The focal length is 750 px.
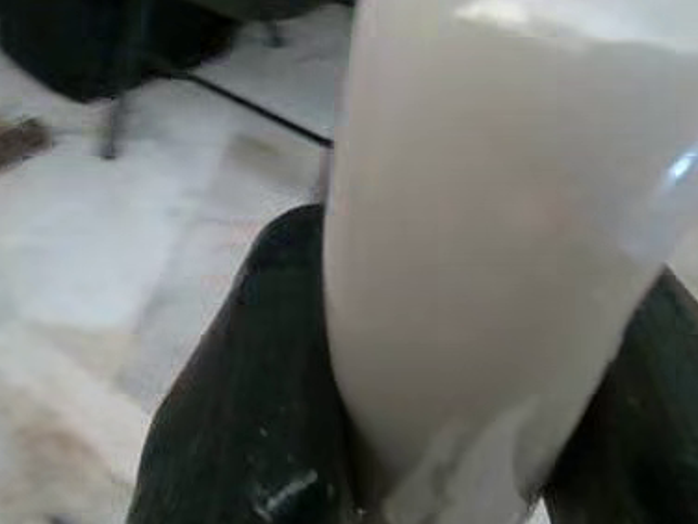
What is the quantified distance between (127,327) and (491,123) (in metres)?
0.987

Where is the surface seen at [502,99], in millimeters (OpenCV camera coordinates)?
(13, -14, 65)

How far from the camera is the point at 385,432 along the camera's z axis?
0.063 meters

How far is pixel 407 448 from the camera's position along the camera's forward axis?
63 mm

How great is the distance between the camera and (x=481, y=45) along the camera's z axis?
0.064 m

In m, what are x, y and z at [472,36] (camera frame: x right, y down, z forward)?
(0.011, -0.019, 0.064)

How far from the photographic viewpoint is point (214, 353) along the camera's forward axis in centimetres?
6.1

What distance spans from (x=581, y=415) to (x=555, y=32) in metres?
0.032

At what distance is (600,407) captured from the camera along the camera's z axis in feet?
0.204

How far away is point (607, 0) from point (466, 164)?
0.017m

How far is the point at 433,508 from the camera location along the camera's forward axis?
0.069 meters

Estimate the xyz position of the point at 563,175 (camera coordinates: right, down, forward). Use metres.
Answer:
(0.018, -0.007, 0.066)

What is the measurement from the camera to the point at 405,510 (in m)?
0.070

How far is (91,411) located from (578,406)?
934 millimetres

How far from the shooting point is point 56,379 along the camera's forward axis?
94.5cm

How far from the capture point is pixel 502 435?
62mm

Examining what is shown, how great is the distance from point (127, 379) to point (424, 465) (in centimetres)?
93.8
